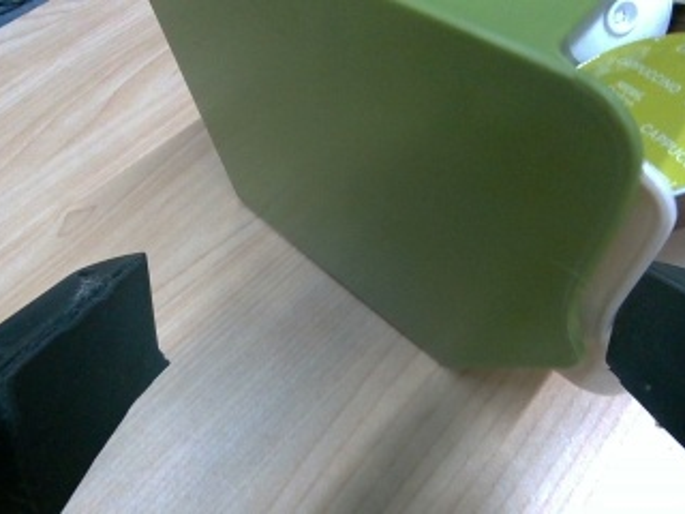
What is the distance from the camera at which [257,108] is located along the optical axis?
0.433 ft

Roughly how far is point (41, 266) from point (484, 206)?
20.4cm

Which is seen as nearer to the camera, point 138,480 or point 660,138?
point 660,138

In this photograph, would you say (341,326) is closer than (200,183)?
Yes

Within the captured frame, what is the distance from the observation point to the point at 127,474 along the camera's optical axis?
16.1 cm

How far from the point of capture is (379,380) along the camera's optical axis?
0.556ft

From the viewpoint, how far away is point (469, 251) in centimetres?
10.3

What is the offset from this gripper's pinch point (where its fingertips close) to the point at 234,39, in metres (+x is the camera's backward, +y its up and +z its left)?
(-0.001, 0.062, 0.035)

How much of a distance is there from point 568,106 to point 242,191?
0.514ft

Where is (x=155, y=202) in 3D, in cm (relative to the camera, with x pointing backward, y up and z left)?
(-22.1, 2.6, 9.0)

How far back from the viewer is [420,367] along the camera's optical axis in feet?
0.559

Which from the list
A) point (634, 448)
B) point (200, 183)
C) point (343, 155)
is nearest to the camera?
point (343, 155)

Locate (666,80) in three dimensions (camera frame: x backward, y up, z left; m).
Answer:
(-0.124, 0.047, -0.087)

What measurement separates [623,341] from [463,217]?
3.6cm

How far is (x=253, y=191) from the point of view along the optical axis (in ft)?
0.623

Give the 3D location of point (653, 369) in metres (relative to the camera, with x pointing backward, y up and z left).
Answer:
(-0.074, -0.018, -0.050)

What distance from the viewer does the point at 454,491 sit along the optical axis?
150 millimetres

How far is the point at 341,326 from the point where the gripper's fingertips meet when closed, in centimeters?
7.1

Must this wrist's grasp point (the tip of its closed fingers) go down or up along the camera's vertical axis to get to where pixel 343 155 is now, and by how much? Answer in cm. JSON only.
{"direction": "up", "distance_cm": 3.3}

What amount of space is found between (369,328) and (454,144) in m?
0.109

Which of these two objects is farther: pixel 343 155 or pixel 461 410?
pixel 461 410

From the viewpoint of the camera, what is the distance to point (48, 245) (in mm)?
215

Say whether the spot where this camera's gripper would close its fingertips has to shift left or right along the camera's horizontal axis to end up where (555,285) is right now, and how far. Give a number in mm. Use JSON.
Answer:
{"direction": "right", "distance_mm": 32}

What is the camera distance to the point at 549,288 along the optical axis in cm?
9.1

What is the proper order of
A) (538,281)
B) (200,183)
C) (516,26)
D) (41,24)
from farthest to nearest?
(41,24) → (200,183) → (538,281) → (516,26)

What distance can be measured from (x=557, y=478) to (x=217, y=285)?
14.3 cm
